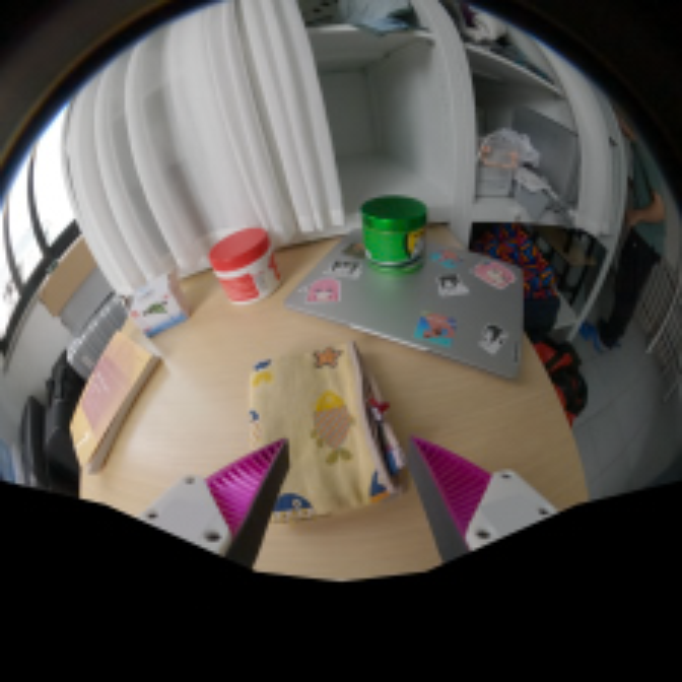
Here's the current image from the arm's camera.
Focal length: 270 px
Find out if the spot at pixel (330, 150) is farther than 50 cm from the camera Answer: No
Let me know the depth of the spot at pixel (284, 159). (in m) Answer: Looks like 0.32 m.
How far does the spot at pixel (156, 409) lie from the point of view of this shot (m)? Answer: Approximately 0.29 m.
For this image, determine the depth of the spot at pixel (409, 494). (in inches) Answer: I'd say 8 in.
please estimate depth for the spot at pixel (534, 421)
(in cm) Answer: Looks like 22 cm.
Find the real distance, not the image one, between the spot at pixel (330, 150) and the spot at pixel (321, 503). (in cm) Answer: Around 44 cm, point to point.
